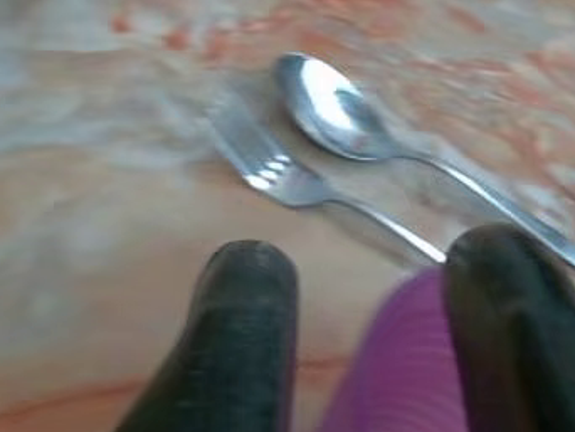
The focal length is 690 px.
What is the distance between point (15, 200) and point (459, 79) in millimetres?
219

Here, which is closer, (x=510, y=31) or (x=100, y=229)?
(x=100, y=229)

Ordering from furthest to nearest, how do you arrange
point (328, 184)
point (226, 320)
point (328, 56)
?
1. point (328, 56)
2. point (328, 184)
3. point (226, 320)

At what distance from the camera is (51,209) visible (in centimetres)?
22.9

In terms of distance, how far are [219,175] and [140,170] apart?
2.9 cm

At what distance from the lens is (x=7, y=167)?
9.28 inches

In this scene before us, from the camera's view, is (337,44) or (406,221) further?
(337,44)

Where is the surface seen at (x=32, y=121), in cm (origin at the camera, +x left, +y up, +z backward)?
(9.2, 3.4, -25.1)

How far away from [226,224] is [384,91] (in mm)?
116

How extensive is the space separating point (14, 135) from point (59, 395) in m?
0.101

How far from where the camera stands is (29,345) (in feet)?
0.653

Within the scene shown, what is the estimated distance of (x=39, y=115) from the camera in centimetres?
25.4

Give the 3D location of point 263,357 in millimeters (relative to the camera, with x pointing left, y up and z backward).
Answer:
(3, -15, -71)

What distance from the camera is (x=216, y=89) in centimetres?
28.5

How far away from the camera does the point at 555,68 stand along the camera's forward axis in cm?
37.5

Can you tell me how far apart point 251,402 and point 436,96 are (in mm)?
281

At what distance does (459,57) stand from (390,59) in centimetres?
4.4

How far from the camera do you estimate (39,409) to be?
0.618 ft

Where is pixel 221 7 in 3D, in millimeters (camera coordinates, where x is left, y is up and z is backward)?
(31, 98, -323)

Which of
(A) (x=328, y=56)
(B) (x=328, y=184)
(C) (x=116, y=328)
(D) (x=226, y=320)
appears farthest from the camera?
(A) (x=328, y=56)

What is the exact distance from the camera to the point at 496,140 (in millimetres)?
315

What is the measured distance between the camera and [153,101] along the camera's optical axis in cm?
27.2

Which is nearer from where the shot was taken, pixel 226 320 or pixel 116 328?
pixel 226 320
